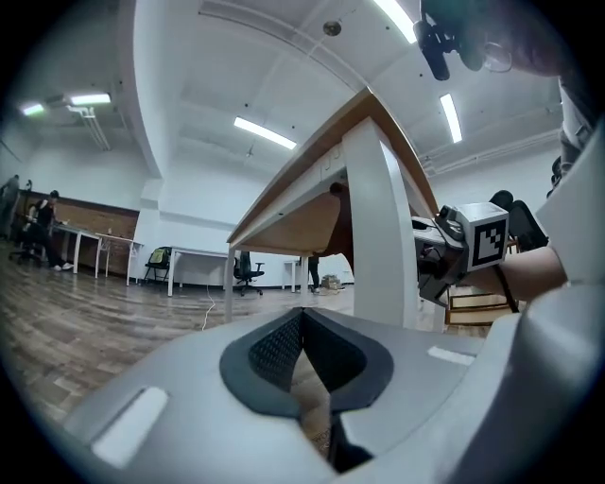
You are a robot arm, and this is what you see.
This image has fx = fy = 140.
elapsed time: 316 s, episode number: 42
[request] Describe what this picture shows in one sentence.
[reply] A fisheye view from a gripper with dark jaws shows a wooden-topped table with white legs seen from below, in a white-walled room with a wood-look floor, more desks, chairs and a few people in the background.
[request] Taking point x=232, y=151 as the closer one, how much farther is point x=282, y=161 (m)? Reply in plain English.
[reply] It's 0.68 m deeper.
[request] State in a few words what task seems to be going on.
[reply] Handling a table with hand-held grippers, though the exact goal is unclear.
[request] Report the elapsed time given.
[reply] The elapsed time is 316 s.
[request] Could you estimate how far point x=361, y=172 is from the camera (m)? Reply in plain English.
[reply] The camera is 0.14 m from point x=361, y=172.
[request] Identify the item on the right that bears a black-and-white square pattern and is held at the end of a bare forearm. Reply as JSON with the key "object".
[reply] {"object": "hand-held device with a square fiducial marker"}
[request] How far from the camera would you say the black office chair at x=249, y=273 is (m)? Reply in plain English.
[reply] The depth is 2.57 m.
